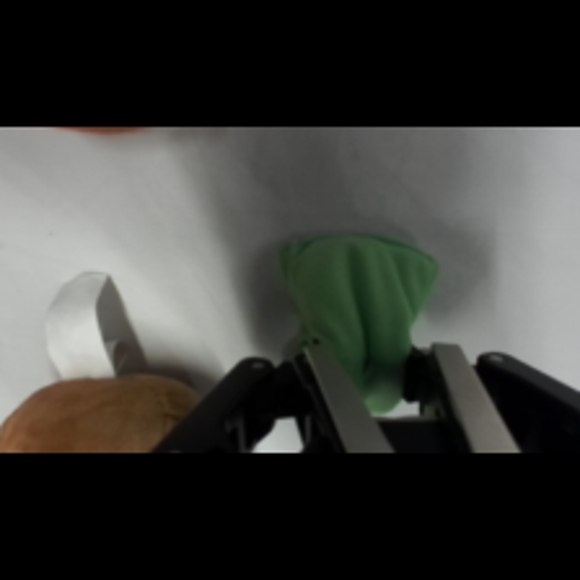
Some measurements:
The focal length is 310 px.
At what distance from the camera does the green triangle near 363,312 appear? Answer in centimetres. 12.8 cm
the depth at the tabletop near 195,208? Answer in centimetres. 14.6 cm
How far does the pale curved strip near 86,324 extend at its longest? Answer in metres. 0.049 m
